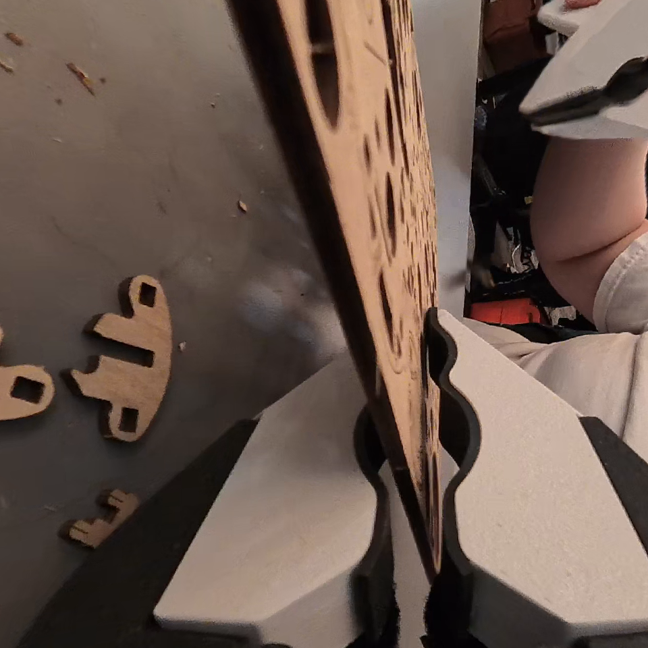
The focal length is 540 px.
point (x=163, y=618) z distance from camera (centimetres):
6.7
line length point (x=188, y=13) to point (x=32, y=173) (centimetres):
6.0
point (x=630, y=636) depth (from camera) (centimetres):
5.4
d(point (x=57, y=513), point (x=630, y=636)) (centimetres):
8.7
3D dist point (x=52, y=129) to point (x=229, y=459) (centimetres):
6.4
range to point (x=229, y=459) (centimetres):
9.1
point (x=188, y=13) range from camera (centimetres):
13.7
